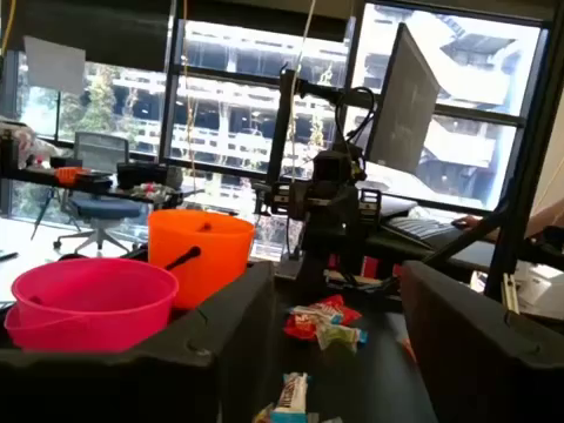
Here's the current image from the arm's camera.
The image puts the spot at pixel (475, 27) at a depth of 10.1 feet.
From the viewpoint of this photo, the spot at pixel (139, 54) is 10.8 feet away.
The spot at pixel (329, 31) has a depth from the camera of 10.1 feet.
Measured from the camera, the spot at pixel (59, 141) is 11.5 feet away.
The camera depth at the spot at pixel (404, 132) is 4.0 feet.
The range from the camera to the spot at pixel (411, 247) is 3.5 feet.
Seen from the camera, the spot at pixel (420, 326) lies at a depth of 0.3 feet.
